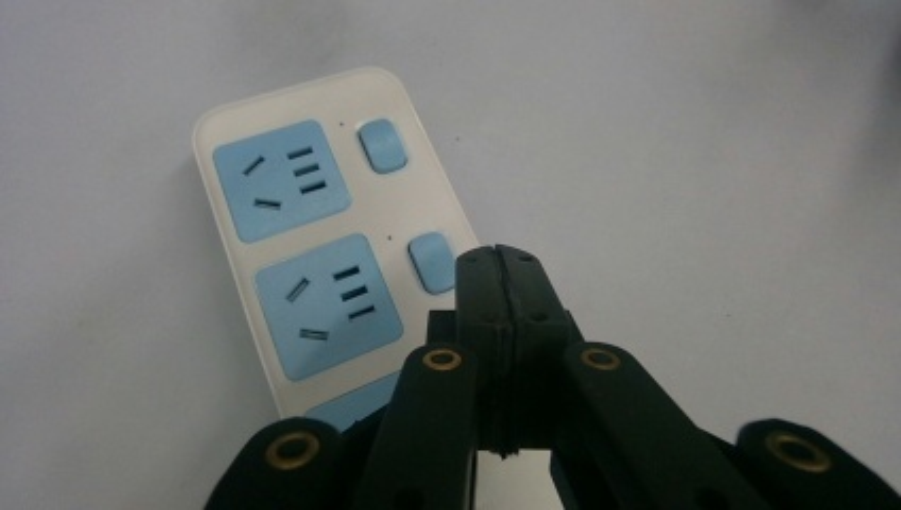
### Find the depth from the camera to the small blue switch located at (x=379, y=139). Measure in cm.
15.0 cm

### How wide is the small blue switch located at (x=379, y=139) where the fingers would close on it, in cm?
1.3 cm

